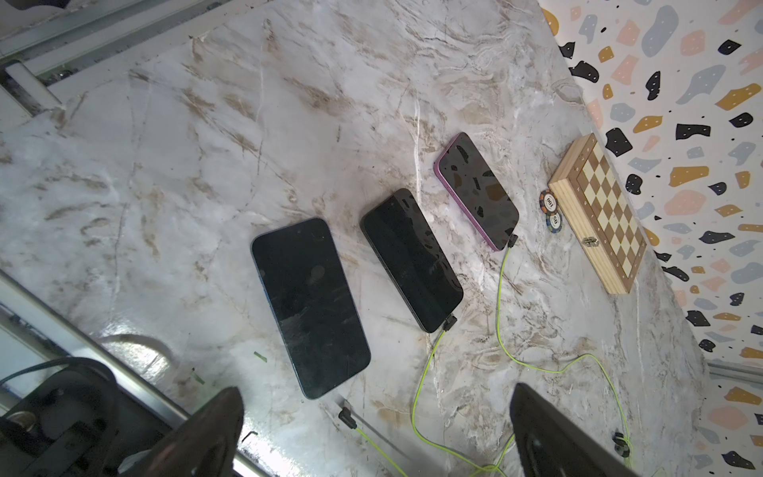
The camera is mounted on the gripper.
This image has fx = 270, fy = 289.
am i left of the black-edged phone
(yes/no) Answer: Yes
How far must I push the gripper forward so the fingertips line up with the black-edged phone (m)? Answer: 0.193 m
